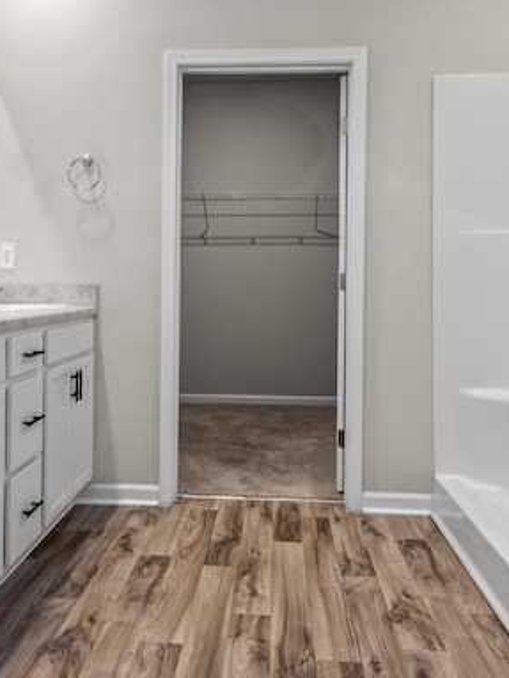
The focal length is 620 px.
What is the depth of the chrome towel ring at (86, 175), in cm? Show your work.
Endpoints: (87, 153), (87, 203)
Real span ≈ 22.2 cm
Span in the image = 203 - 153 = 50 px
Depth = focal length · real span / span in the image = 620 · 22.2 / 50 = 275.3 cm
